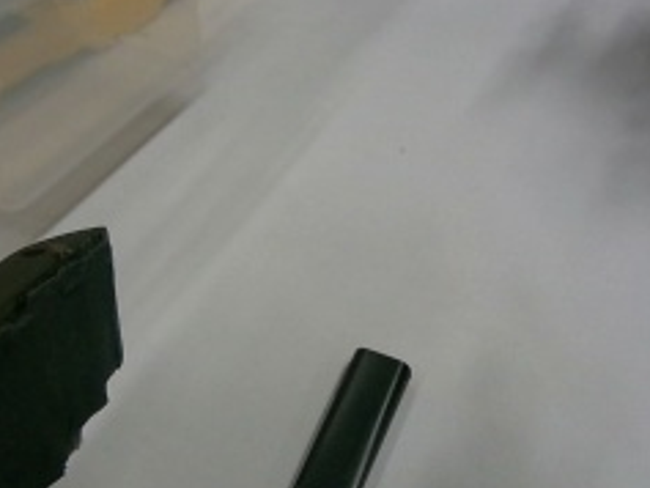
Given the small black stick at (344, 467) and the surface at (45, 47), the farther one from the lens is the surface at (45, 47).
